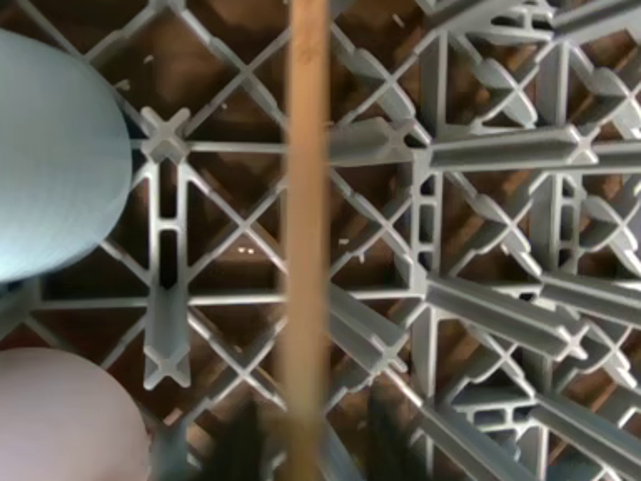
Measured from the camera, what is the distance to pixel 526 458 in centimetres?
23.9

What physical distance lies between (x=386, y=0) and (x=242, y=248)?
0.110 meters

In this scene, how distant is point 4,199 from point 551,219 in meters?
0.200

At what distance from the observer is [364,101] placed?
204 millimetres

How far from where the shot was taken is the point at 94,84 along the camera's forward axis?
160mm

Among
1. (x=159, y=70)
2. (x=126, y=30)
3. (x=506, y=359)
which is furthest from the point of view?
(x=506, y=359)

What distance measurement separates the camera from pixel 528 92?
0.218 meters

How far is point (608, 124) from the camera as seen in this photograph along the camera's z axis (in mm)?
233

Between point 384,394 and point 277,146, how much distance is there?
0.106 m

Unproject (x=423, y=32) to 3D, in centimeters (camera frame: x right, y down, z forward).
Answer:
(3.9, -8.0, 20.8)

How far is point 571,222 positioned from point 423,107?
0.267 feet

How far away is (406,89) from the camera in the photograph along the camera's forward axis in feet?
0.689

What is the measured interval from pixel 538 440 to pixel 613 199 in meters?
0.108

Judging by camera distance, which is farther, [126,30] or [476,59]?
[476,59]

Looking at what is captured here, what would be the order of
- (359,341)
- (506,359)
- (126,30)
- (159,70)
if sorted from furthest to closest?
1. (506,359)
2. (159,70)
3. (126,30)
4. (359,341)

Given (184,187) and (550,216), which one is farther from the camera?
(550,216)

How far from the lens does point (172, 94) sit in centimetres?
19.9

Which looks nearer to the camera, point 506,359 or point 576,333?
point 576,333

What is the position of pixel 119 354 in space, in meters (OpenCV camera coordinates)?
(-0.069, 0.039, 0.183)

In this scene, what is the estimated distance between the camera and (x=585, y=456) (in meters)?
0.245

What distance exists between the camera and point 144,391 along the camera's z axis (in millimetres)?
199

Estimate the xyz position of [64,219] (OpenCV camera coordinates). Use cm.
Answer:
(-6.3, -0.5, 13.1)

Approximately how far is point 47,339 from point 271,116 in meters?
0.112
